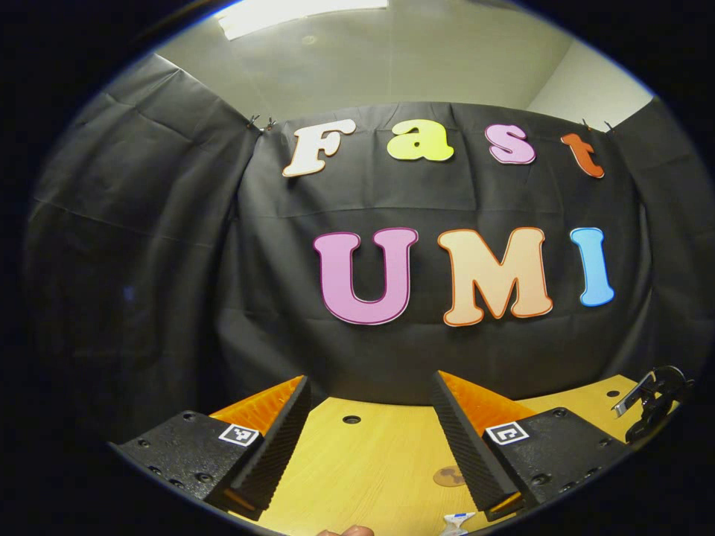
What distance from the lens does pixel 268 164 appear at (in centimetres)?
89.0

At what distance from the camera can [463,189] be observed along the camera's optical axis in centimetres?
67.5

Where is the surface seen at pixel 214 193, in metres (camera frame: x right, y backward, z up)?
(-0.548, -0.745, 0.320)

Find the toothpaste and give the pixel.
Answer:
[453, 522]

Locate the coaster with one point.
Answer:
(448, 476)

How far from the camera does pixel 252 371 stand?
2.263 ft

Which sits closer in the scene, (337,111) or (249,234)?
(249,234)

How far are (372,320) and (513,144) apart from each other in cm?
92.2

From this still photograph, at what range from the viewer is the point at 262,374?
0.688 metres

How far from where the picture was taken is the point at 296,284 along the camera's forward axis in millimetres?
734

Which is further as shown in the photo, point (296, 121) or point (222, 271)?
point (296, 121)

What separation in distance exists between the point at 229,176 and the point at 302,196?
360 mm

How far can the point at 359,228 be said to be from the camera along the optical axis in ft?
2.371

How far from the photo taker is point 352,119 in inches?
35.18

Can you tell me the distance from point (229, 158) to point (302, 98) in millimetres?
1232

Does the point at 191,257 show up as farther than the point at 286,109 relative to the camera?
No

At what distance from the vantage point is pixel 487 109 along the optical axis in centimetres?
73.3

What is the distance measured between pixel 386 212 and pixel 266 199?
0.471m

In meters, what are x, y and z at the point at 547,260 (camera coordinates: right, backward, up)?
(0.584, -0.567, 0.030)
